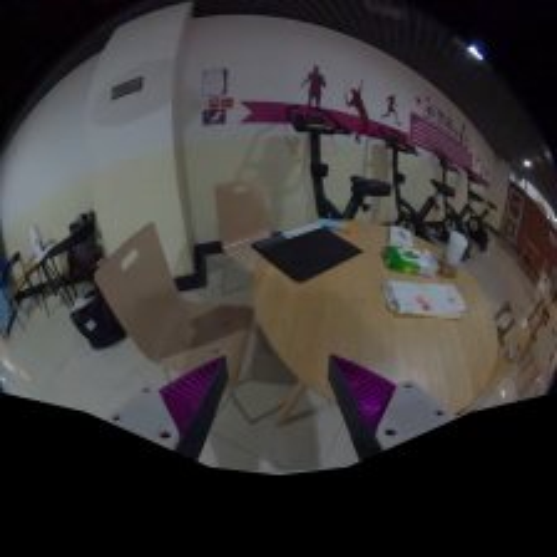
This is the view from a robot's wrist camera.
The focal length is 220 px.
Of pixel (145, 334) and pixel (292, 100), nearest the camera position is pixel (145, 334).
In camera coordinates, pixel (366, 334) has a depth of 457 mm.
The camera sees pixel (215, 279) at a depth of 1896 mm.
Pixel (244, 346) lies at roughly 848 mm from the camera.
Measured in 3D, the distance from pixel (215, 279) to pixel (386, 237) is 1479 mm.
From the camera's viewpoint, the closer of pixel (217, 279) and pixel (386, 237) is pixel (386, 237).
